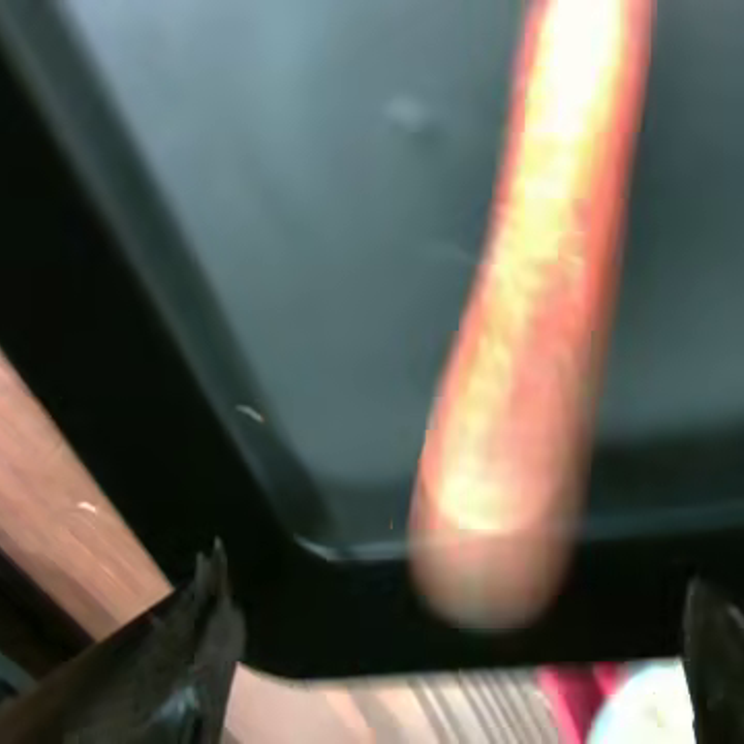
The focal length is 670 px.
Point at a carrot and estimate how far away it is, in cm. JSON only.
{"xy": [519, 329], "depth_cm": 15.9}
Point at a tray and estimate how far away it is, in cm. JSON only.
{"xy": [255, 246], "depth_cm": 16.1}
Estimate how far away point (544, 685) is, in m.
0.243
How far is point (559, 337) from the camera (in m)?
0.160
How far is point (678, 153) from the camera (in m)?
0.137
